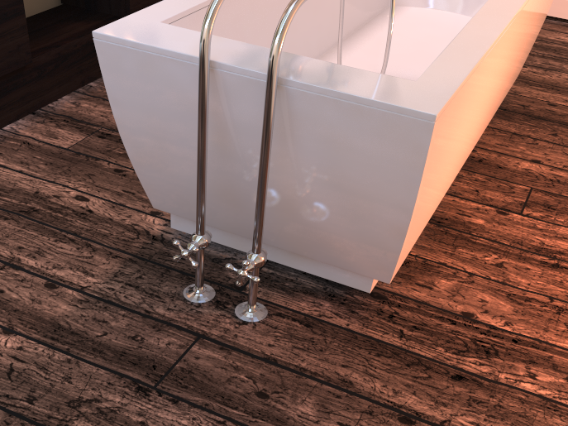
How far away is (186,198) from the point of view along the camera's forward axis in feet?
6.56

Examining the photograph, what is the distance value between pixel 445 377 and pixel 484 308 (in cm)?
31

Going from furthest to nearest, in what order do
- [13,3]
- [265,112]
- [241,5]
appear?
[13,3]
[241,5]
[265,112]

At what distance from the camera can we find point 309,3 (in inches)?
100

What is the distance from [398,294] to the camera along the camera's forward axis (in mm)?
2033

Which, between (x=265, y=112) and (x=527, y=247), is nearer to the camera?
(x=265, y=112)

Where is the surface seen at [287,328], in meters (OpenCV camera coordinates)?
(0.01, 0.30, 1.87)

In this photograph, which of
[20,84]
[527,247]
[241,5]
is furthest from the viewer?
[20,84]

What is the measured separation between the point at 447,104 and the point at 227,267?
0.63 metres

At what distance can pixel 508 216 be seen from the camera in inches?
95.7

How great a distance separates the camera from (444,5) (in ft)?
10.8

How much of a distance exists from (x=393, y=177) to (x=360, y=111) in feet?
0.57

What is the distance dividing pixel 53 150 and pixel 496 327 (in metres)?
1.59

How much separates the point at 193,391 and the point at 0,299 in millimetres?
597

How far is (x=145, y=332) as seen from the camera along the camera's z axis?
182cm

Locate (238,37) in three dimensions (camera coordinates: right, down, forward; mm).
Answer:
(-132, -504, 2143)

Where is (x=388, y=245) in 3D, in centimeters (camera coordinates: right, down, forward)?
(25, 8, 176)

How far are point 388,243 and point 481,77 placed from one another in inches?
18.8

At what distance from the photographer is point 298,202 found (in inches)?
70.1

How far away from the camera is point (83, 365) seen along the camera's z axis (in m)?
1.71

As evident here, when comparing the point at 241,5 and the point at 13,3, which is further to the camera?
the point at 13,3

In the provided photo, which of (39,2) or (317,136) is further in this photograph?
(39,2)

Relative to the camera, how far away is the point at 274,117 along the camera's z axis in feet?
5.26
